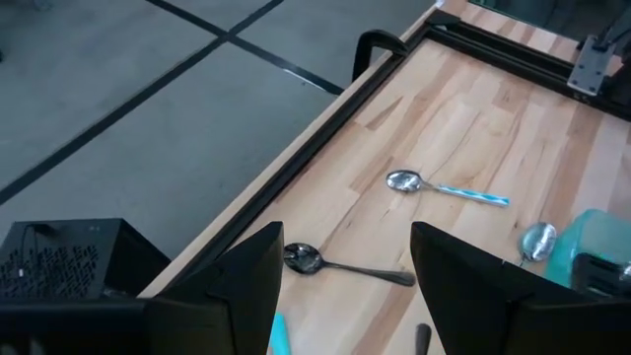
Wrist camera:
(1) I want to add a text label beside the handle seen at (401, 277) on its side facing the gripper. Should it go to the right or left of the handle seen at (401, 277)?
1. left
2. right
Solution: 1.
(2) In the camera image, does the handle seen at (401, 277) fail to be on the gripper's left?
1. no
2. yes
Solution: 2.
